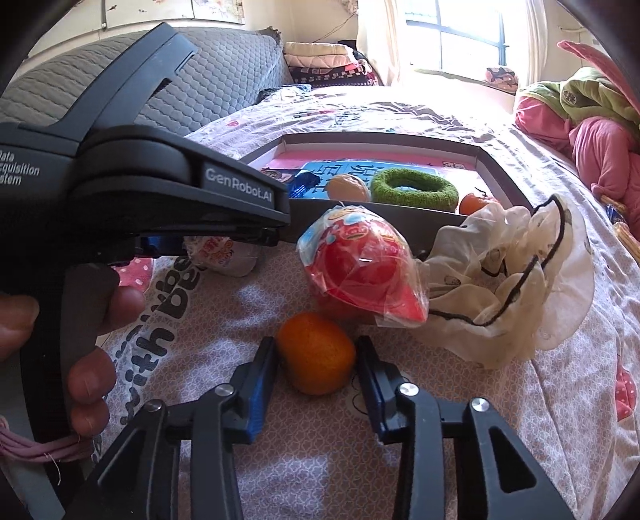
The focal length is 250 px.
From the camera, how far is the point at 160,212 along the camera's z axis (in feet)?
0.203

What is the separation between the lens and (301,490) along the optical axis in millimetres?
72

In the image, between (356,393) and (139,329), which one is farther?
(139,329)

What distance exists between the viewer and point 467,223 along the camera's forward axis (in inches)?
4.52

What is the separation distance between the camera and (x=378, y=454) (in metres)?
0.082

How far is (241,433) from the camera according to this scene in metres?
0.063

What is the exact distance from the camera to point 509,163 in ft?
0.924

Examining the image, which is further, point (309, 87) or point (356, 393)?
point (309, 87)

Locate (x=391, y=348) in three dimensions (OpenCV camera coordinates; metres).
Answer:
(0.037, 0.034, 0.116)

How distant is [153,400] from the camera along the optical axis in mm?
64

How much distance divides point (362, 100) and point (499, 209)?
76.7cm

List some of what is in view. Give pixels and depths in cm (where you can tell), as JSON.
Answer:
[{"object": "crumpled white scrunchie", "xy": [499, 280]}, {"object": "orange", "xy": [315, 360], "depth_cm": 9.8}]

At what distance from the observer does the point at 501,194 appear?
0.186 meters

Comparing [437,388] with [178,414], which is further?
[437,388]

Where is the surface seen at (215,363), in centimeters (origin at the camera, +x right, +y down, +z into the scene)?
(-5.7, 4.6, 12.2)

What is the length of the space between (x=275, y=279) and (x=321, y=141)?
0.890ft

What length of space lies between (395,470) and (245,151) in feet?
1.414

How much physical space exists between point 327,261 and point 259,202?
34 mm
